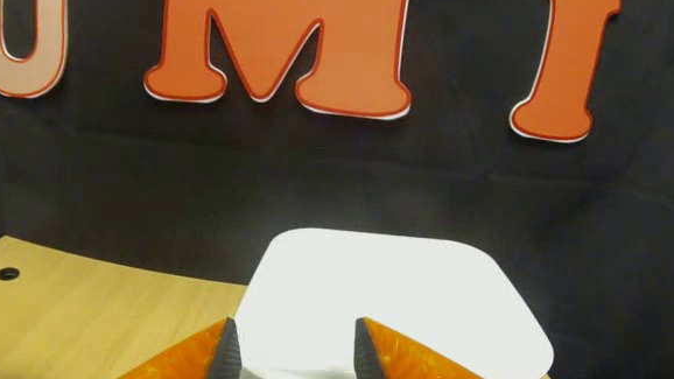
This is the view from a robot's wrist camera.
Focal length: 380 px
<question>Which is farther out, the point at <283, 374> or the point at <384, 367>?</question>
<answer>the point at <283, 374></answer>
<question>How far from the camera would you say the point at <339, 141> is? Roughly is fine.</question>
<answer>50 centimetres</answer>
<question>Need the closer of the point at <567, 244> and the point at <138, 65> to the camera.</question>
<answer>the point at <138, 65></answer>
<question>Which one is closer up, the point at <33, 57> or the point at <76, 211>?</question>
<answer>the point at <33, 57></answer>
